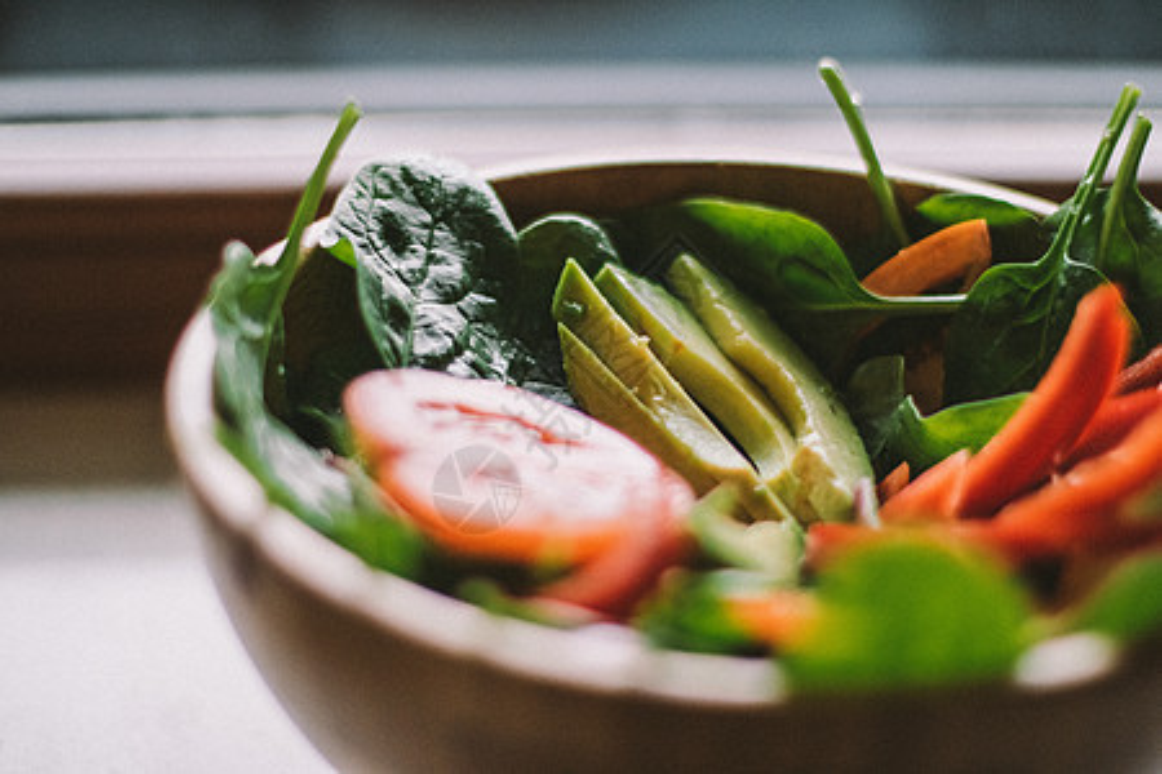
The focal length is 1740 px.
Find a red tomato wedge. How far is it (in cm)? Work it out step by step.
Location: (520, 481)
Opposite edges: (344, 401), (680, 553)
Size in pixels = sqrt((680 - 344)^2 + (553 - 401)^2) = 369 px
Physical size ≈ 6.4 cm
Depth = focal length * physical size / size in pixels = 1740 * 6.4 / 369 = 30.2 cm
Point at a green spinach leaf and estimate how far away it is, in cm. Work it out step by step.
Location: (781, 269)
Opposite edges: (639, 212), (946, 313)
Size in pixels = sqrt((946 - 639)^2 + (313 - 212)^2) = 323 px
Physical size ≈ 7.1 cm
Depth = focal length * physical size / size in pixels = 1740 * 7.1 / 323 = 38.2 cm
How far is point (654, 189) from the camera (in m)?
0.399
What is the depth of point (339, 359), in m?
0.352
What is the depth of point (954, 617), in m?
0.238
